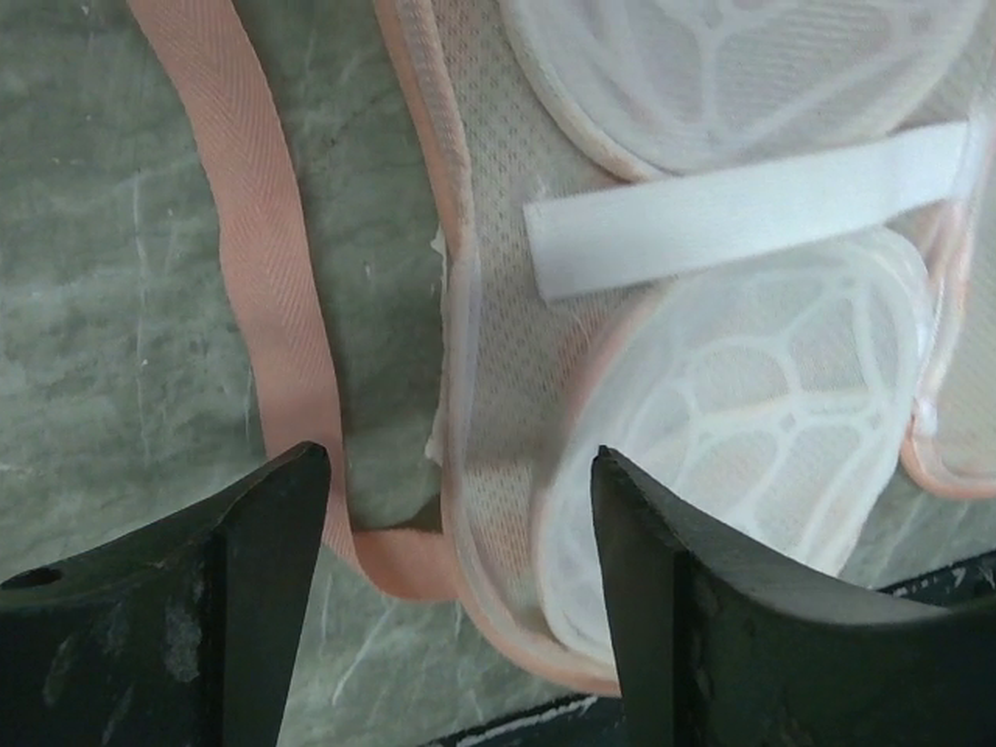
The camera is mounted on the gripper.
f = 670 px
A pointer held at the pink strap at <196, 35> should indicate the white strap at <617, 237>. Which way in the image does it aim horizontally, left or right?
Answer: right
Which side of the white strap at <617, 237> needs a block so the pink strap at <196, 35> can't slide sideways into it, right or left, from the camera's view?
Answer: left
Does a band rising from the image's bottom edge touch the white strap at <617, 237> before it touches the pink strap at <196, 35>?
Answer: yes
